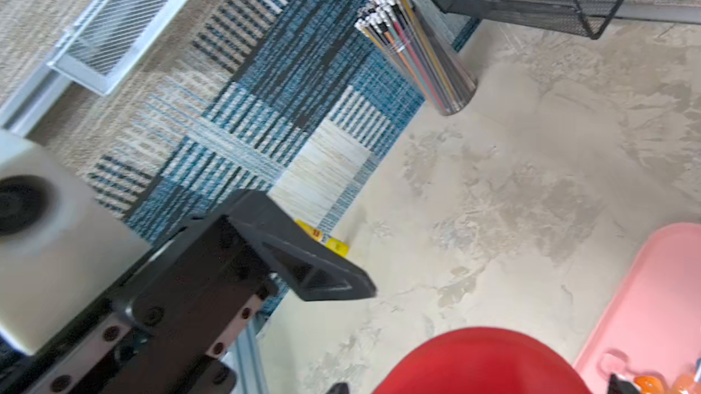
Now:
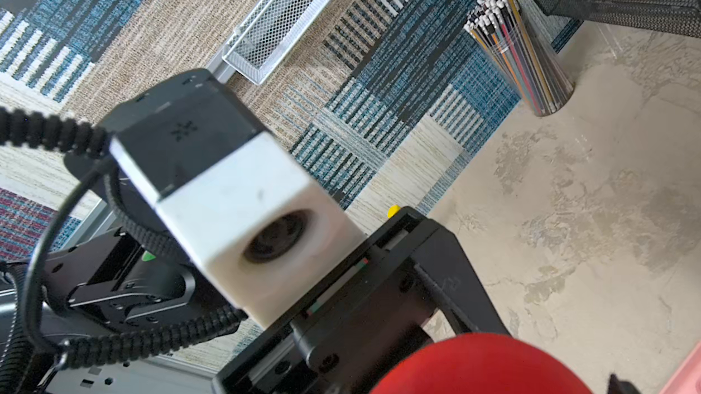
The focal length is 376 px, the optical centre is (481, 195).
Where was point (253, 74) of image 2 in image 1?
[98, 82]
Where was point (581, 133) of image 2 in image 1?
[485, 130]
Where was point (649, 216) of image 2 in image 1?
[549, 208]
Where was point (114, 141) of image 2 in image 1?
moved
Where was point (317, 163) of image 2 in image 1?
[199, 181]
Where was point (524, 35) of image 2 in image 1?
[420, 33]
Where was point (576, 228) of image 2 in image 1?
[484, 226]
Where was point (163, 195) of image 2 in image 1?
moved
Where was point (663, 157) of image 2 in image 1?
[559, 150]
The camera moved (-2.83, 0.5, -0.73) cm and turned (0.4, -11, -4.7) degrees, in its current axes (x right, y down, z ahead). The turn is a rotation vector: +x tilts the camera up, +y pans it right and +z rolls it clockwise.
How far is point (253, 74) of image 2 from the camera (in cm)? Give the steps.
Match in image 1: (98, 82)
Lens distortion: small, but non-square pixels can throw off triangulation
Depth ≈ 50.8 cm
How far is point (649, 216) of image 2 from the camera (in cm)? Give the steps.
Match in image 1: (549, 208)
Lens distortion: small
Without the rotation = (549, 208) rotated by (-0.4, 11, 4.7) degrees = (626, 220)
Disparity in x = 626 - 649 = -23 px
Pixels from centre = 626 - 481 = 145 px
Depth = (focal length × move right - pixels from centre × move ahead) / disparity = (376 × (-2.83) - 145 × (-0.73)) / (-23) = (-1064.08 - (-105.85)) / (-23) = -958.23 / (-23) = 41.7 cm
